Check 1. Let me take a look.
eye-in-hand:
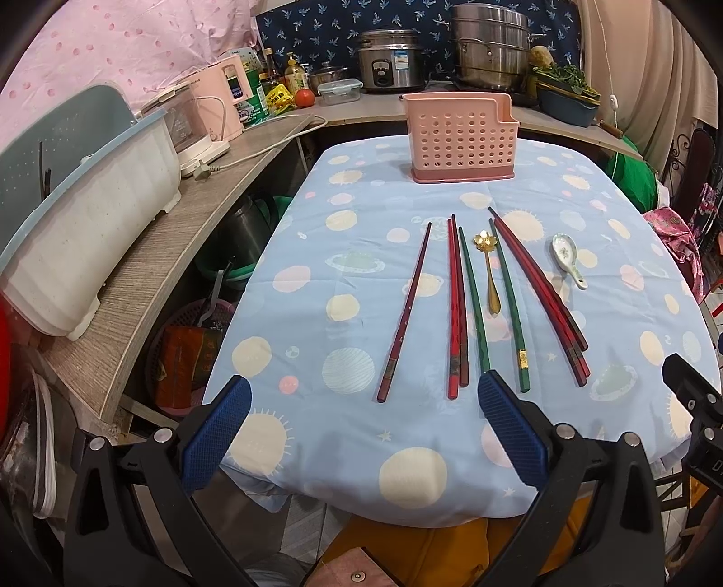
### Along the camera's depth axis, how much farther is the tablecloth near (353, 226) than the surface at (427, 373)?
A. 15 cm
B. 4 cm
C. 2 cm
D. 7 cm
A

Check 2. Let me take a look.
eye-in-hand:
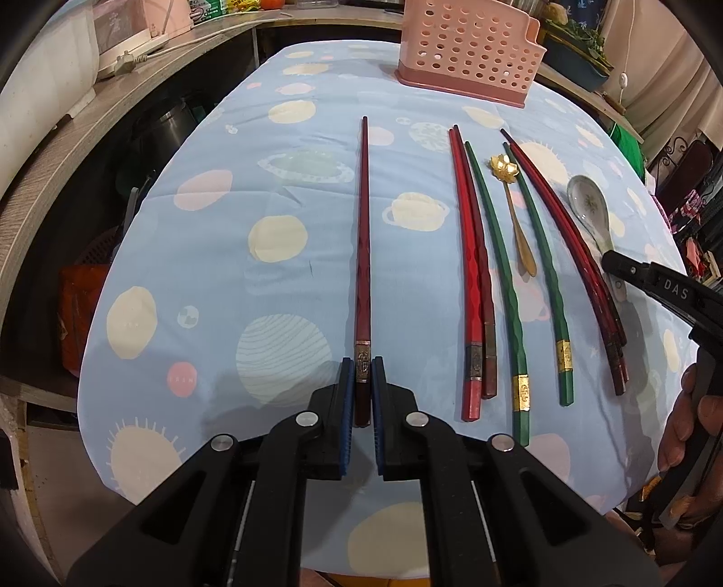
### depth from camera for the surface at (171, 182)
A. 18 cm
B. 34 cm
A

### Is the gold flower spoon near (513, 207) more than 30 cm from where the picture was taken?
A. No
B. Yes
A

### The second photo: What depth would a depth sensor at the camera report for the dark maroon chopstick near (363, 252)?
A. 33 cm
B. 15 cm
B

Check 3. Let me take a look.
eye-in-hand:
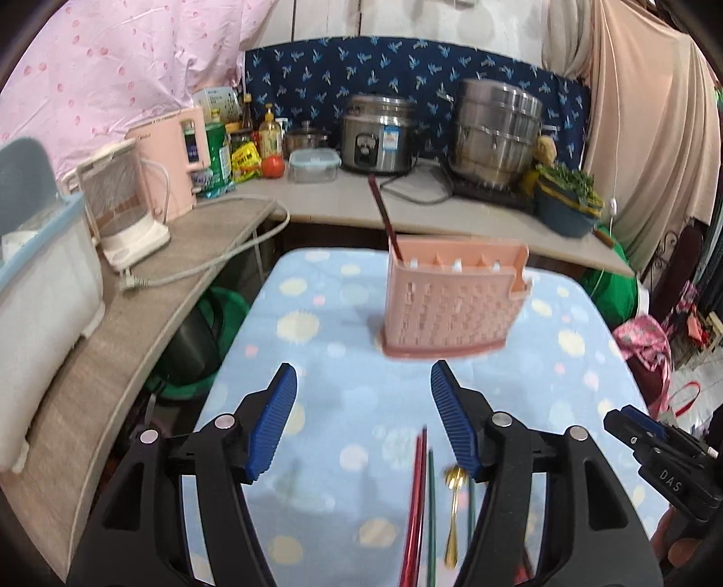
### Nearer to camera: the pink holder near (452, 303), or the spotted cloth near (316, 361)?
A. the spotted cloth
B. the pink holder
B

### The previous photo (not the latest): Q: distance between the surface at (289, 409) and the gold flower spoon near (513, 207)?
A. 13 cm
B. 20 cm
B

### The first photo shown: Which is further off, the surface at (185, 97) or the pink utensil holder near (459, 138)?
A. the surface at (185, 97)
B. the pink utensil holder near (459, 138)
A

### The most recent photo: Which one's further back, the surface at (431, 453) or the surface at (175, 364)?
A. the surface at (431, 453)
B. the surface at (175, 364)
B

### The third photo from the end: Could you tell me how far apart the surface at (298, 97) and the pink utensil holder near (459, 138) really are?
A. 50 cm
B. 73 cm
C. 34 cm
B

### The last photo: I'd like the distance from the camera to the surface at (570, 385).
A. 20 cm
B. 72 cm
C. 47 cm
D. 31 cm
D

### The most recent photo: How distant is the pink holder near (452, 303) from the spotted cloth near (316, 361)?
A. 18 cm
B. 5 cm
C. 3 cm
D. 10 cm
A

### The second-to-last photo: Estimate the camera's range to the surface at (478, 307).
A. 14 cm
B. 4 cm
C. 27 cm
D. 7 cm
A

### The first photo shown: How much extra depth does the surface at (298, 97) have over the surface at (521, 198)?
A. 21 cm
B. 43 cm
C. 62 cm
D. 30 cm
B

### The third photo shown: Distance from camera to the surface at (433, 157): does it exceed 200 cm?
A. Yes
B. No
B

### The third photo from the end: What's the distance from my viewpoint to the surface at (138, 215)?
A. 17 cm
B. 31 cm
B

